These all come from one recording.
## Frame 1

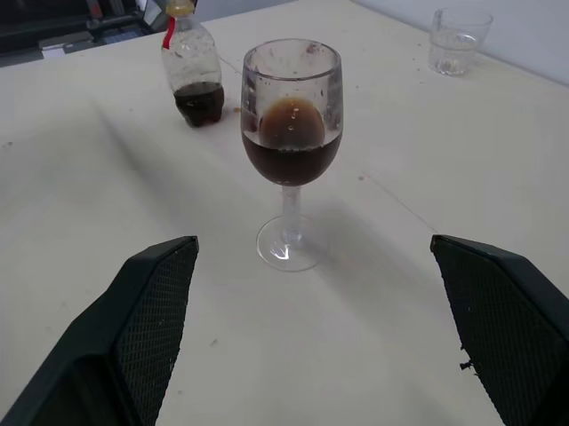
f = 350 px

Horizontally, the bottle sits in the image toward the left.
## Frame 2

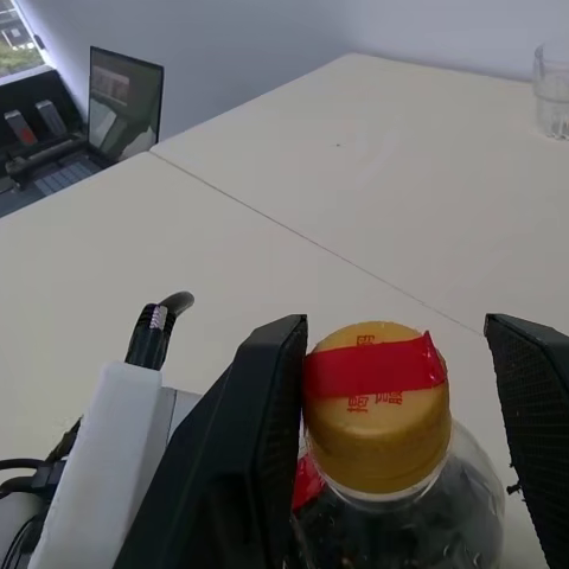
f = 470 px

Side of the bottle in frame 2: right.
